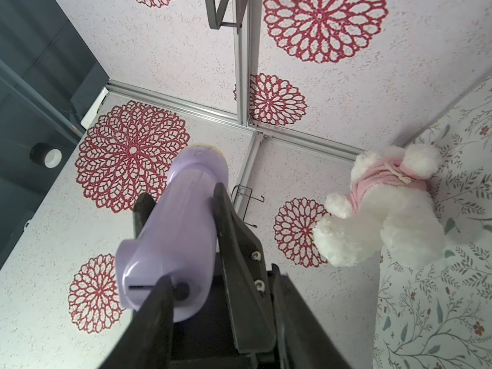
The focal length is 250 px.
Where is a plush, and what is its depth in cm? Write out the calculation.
Pixel: (389, 172)
Edges: (328, 211), (433, 205)
Apparent size = sqrt((433 - 328)**2 + (211 - 205)**2) = 105 px
Real size ~ 18.6 cm
Distance = focal length * real size / apparent size = 250 * 18.6 / 105 = 44.3 cm
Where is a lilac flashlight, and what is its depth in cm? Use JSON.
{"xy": [173, 249], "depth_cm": 9.2}
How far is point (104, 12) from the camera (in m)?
0.62
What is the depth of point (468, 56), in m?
0.42
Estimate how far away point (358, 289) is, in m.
0.62
